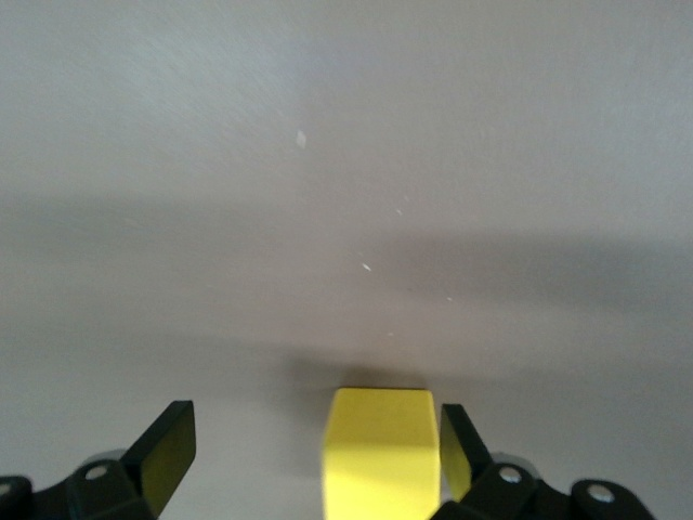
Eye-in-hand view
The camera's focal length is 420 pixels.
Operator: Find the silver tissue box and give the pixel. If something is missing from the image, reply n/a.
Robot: n/a
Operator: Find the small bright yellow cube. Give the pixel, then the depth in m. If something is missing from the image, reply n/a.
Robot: column 381, row 449, 0.168 m
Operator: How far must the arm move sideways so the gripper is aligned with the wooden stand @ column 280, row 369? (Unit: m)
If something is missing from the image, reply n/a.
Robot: n/a
